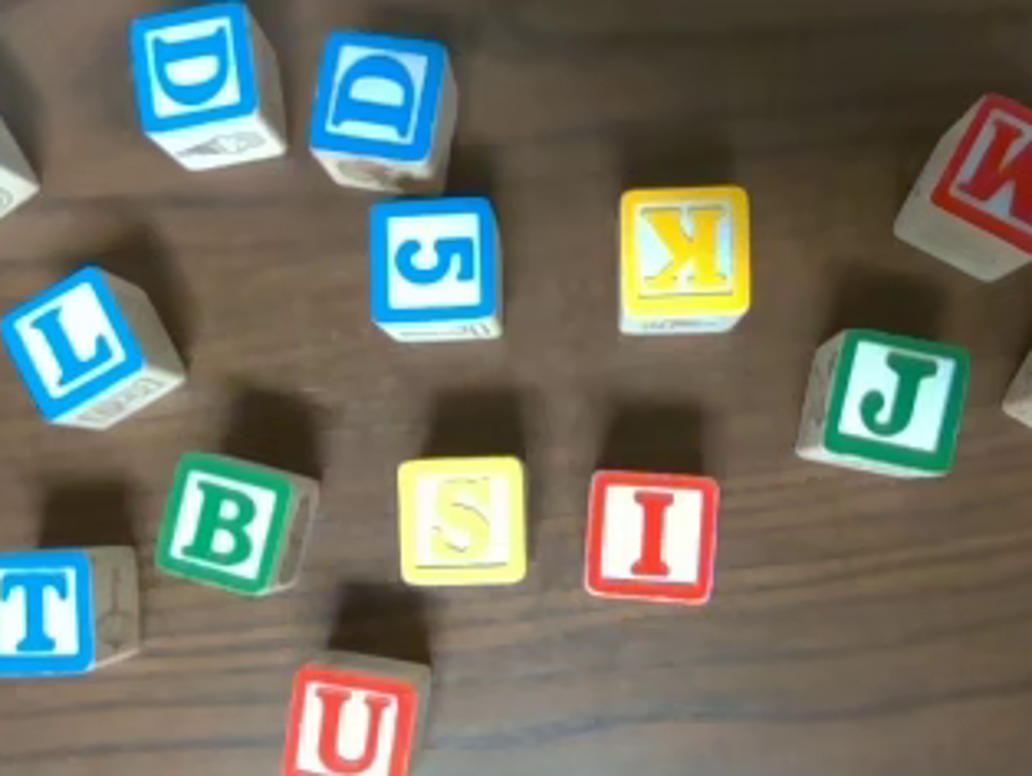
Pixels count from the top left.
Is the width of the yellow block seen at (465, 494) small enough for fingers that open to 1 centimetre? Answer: No.
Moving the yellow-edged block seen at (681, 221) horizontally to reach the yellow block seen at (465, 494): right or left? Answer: left
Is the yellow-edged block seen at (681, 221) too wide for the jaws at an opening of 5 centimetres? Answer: No.
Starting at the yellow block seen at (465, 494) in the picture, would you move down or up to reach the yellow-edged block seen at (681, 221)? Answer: up
